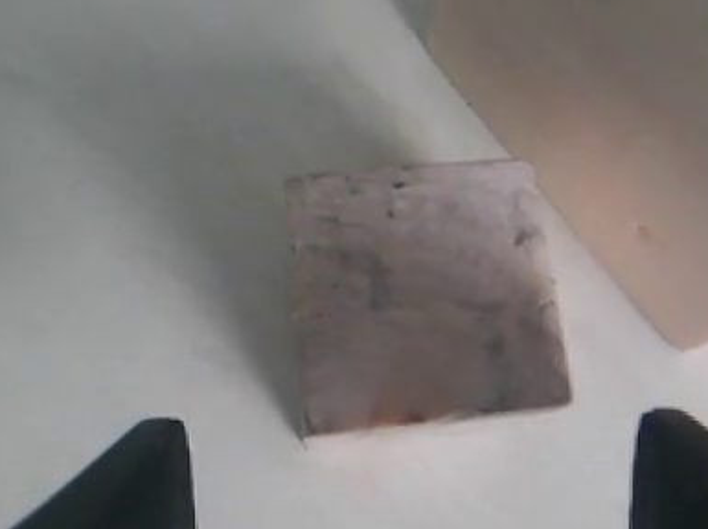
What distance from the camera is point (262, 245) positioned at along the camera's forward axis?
17.7 centimetres

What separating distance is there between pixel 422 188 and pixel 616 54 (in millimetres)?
35

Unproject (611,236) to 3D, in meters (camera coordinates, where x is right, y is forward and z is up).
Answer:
(0.048, 0.166, 0.005)

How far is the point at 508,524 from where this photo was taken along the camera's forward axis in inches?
6.53

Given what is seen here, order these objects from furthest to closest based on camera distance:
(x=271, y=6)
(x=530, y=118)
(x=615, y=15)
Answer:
(x=271, y=6)
(x=530, y=118)
(x=615, y=15)

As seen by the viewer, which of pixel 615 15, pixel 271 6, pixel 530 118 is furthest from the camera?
pixel 271 6

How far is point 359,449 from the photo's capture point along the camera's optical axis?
168 mm

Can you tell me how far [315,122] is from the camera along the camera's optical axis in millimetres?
183

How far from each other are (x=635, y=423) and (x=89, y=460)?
0.329ft

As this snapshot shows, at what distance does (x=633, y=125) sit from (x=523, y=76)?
0.090 feet

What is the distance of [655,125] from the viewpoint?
0.435ft

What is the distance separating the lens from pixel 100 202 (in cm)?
17.7

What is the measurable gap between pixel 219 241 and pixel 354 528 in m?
0.059

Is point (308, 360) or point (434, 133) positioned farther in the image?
point (434, 133)

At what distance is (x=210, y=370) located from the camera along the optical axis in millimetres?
170

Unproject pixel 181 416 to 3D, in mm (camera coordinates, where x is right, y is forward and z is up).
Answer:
(-31, 168, -27)

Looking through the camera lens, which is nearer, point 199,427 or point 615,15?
point 615,15

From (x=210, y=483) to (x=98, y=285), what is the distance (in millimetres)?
42

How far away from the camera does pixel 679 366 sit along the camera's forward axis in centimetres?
17.4

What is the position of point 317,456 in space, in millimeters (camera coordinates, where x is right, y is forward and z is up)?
(-7, 167, -35)

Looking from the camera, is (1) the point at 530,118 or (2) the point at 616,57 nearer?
(2) the point at 616,57

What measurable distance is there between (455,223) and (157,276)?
65 mm

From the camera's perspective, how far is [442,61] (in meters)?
0.184
